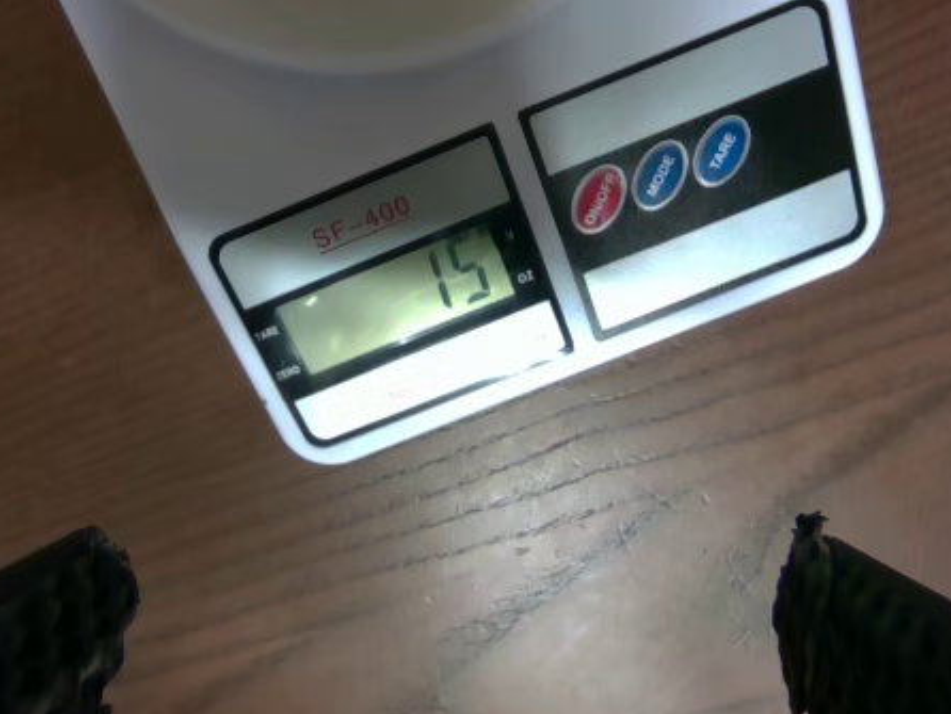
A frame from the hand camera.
The forward offset of the scale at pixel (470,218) from the gripper's fingertips along the tool axis is 0.077 m.
With respect to the gripper tips, the lateral displacement of the scale is 0.003 m to the right.
The left-right offset of the display with respect to the end effector is 0.002 m to the left.
The approach depth from the fingertips to the display is about 0.075 m.
In the end effector frame, the vertical misalignment between the approach axis and the scale is 0.028 m up.
